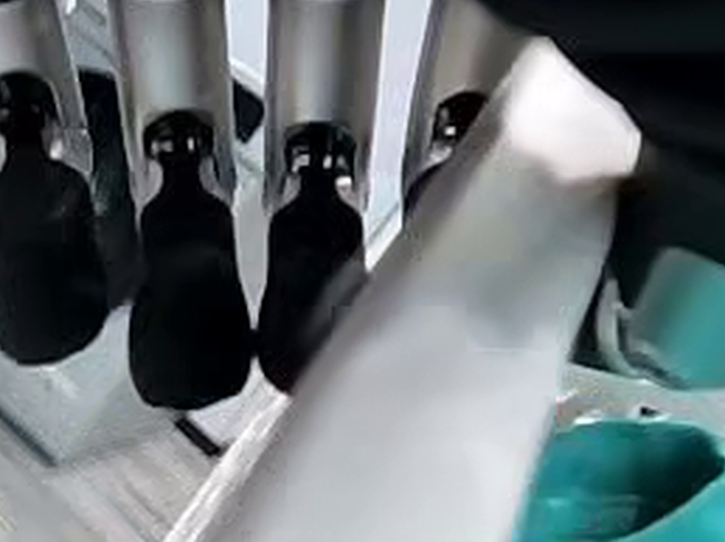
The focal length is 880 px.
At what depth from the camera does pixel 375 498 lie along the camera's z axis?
0.070 metres

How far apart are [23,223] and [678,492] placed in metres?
0.150

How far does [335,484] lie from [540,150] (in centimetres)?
5.3

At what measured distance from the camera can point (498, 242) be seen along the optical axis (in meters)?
0.094

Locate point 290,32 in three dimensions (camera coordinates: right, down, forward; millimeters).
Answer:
(-9, -31, 112)

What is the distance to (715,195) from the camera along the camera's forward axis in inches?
3.13

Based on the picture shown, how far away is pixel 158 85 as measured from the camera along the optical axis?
12.5 cm

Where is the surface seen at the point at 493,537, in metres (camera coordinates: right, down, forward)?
(0.011, 0.022, 0.075)

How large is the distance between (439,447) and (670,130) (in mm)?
32

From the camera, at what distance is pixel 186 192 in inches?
5.26

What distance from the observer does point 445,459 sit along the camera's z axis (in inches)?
2.99

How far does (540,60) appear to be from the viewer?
0.376 feet

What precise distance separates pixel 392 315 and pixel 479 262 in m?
0.013

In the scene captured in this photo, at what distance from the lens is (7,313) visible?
12.5cm

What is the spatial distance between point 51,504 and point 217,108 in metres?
1.517

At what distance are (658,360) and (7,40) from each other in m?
0.090

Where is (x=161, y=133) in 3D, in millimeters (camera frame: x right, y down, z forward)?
(-31, -21, 132)

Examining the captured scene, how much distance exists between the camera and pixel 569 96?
0.368 ft
